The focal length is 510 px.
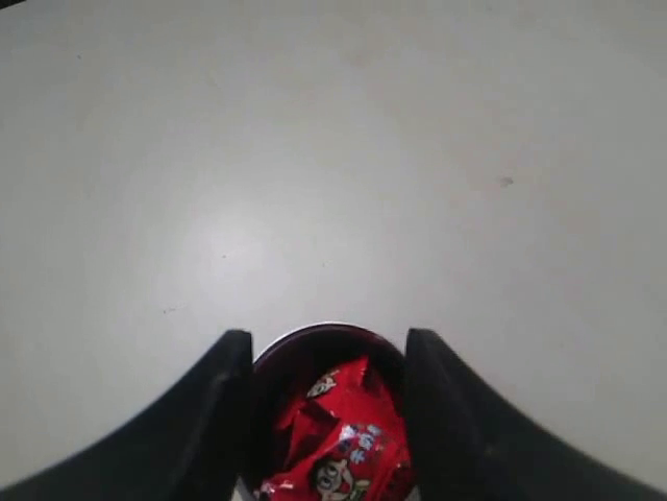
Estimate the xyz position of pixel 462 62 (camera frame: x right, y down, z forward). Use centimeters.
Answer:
(9.3, -11.9, 36.9)

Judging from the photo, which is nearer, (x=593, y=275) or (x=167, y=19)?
(x=593, y=275)

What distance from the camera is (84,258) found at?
0.312 meters

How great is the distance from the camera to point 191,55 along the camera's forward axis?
417mm

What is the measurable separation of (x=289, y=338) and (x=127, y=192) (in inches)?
8.12

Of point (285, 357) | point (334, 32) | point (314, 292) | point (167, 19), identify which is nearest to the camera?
point (285, 357)

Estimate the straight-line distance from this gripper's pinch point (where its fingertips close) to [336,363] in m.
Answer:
0.073

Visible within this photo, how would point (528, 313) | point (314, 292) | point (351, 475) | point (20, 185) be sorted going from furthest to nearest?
1. point (20, 185)
2. point (314, 292)
3. point (528, 313)
4. point (351, 475)

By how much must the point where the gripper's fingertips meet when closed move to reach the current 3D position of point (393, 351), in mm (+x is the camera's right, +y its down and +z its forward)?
(22, 10, 58)

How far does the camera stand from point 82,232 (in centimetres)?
32.4

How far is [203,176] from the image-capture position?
338 millimetres

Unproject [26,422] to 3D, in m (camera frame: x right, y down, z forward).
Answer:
(-0.151, 0.096, 0.257)

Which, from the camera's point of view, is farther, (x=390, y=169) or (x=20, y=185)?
(x=20, y=185)

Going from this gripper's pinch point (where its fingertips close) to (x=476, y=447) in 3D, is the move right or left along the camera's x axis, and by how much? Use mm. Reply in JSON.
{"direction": "right", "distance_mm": 21}

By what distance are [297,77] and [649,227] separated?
0.249 meters

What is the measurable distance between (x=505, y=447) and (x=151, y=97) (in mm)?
382

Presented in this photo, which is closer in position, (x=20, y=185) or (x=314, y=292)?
(x=314, y=292)

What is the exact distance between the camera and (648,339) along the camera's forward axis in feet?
0.794

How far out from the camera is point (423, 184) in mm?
311

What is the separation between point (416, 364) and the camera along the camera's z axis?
0.104m

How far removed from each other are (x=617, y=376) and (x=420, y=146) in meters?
0.168

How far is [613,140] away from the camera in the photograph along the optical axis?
1.018ft

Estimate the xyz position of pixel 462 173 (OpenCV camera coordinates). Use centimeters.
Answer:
(7.9, -3.3, 31.2)

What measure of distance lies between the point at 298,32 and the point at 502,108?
177mm

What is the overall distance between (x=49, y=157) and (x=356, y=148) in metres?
0.219

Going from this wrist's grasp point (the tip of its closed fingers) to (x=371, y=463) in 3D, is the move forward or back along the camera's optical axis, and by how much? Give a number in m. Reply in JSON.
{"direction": "forward", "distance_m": 0.025}

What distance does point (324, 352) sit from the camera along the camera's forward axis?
7.52 inches
